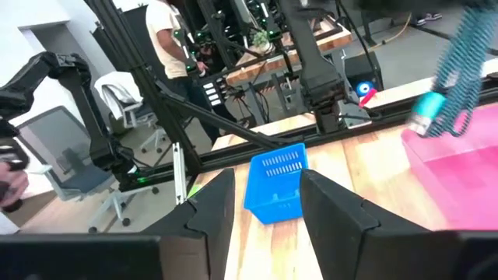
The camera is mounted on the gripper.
| the pink bin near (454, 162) approach-axis distance ahead of gripper | 25.5 centimeters |
| the pink bin lateral side vs the fingertips | right |
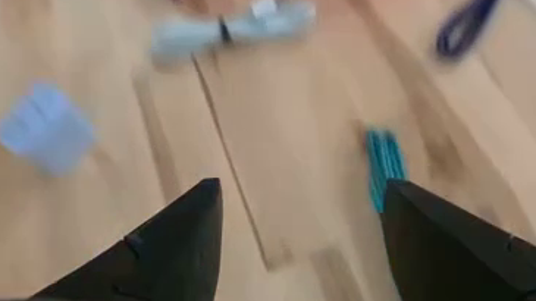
| the lavender charger block near (44, 131) approach-axis distance ahead of gripper | 15.7 centimeters |
| the lavender charger block near (44, 131) lateral side vs the fingertips | left |
